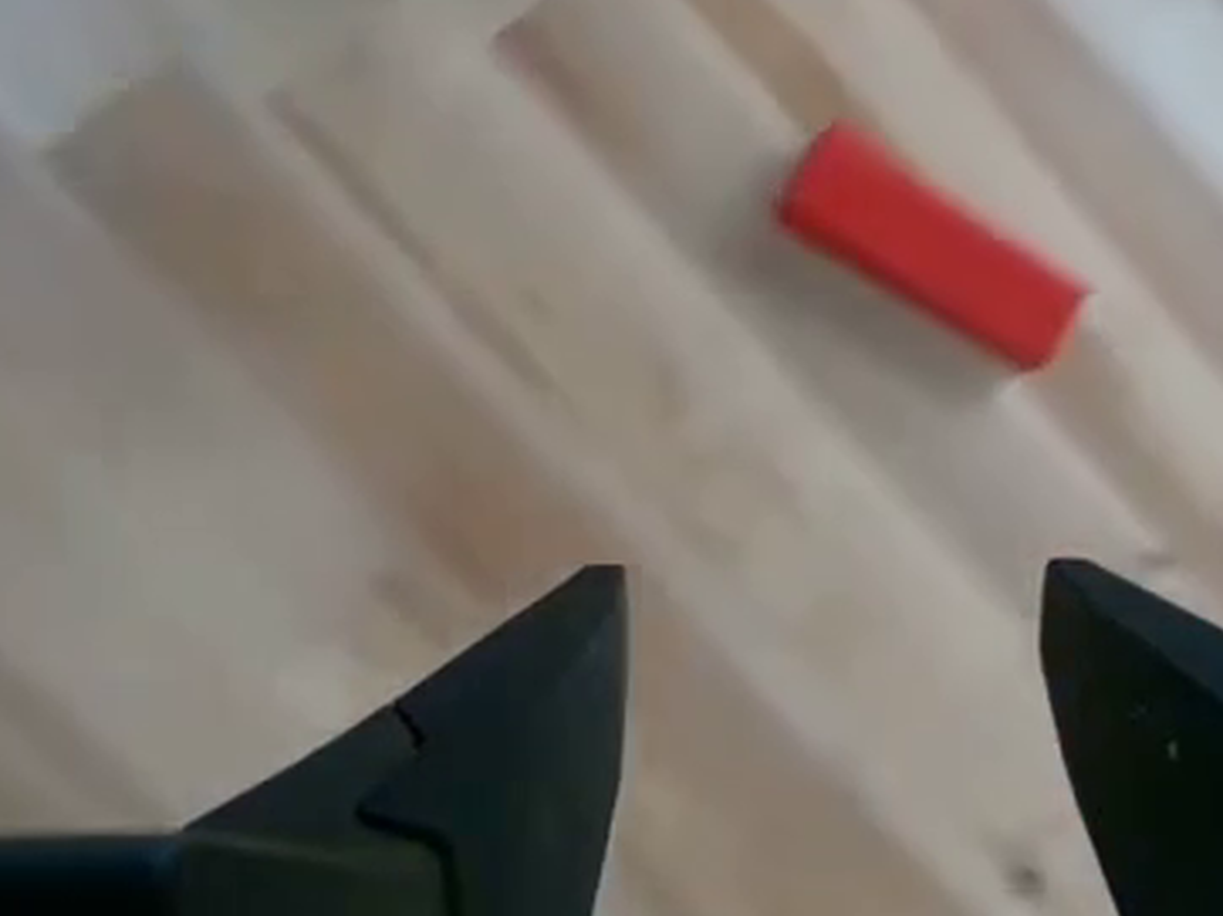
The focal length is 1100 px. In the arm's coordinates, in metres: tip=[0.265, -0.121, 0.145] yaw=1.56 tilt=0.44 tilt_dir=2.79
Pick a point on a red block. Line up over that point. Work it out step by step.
Red block: at (930, 238)
Where the gripper would land: (684, 528)
Gap right in the picture ≈ 0.058 m
Gap up in the picture ≈ 0.072 m
Picture right, in the arm's axes = (cos(yaw), sin(yaw)) = (cos(1.56), sin(1.56)) = (0.011, 1.000)
Picture up, in the arm's axes = (-sin(yaw), cos(yaw)) = (-1.000, 0.011)
Move = gap right * picture right + gap up * picture up = 0.058 * (0.011, 1.000) + 0.072 * (-1.000, 0.011) = (-0.071, 0.059) m
New position = tip + move = (0.265, -0.121) + (-0.071, 0.059) = (0.194, -0.062) m
Length of the move = sqrt((-0.071)^2 + 0.059^2) = 0.092 m
Lined up to begin with (within 0.02 m)? 0.092 >= 0.02, so no
